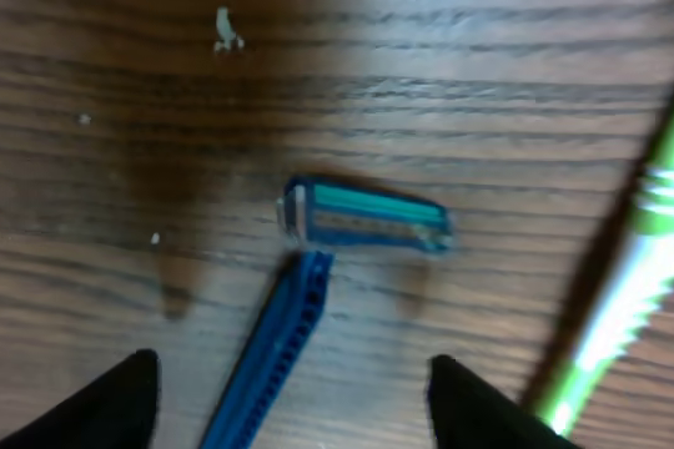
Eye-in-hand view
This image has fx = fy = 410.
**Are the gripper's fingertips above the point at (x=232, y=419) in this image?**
Yes

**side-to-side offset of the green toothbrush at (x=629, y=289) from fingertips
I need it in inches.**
Right 3.1 in

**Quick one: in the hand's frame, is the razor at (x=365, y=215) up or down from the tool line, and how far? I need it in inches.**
Up 1.4 in

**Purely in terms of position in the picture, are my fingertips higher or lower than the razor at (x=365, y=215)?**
Lower

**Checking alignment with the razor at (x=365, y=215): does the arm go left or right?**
Right

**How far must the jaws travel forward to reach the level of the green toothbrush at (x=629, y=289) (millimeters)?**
8 mm

